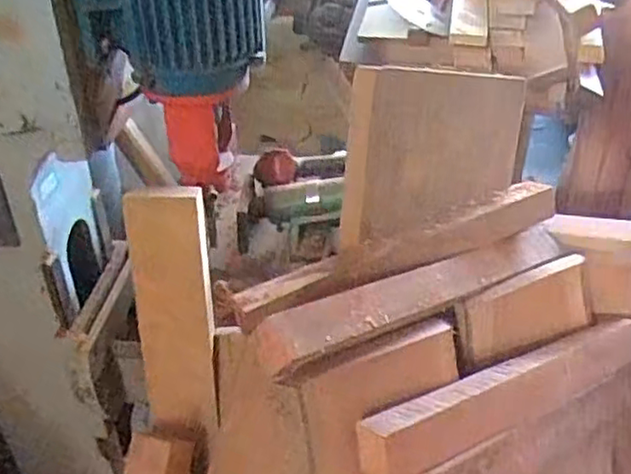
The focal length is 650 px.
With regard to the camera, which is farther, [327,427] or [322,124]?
[322,124]

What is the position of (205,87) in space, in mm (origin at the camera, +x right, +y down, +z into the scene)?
(-122, -167, 729)

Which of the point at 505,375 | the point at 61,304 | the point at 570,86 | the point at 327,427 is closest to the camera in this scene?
the point at 327,427

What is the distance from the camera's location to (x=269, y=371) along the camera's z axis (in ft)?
1.993

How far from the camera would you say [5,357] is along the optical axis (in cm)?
95.6

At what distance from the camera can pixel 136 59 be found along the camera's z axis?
2.314 feet

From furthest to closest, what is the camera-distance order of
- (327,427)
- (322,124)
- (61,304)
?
(322,124)
(61,304)
(327,427)

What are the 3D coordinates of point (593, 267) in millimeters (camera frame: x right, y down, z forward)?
(357, 39, 838)

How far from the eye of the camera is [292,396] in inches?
24.02

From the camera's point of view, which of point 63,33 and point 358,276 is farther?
point 358,276

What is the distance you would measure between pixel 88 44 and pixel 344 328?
0.392m

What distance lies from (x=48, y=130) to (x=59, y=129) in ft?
0.045

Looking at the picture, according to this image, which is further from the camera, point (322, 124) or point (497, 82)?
point (322, 124)

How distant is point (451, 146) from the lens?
843mm

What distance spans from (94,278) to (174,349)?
24.8cm

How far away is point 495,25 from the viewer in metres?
1.290

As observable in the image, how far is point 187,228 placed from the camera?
28.90 inches

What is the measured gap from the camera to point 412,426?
601mm

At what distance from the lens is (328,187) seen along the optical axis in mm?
965

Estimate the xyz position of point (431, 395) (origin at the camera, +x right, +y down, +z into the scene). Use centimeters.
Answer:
(11.7, 16.0, 65.9)

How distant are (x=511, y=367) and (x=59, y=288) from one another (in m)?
0.581

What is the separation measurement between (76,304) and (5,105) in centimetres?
31.1

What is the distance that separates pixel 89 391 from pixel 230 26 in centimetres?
54.9
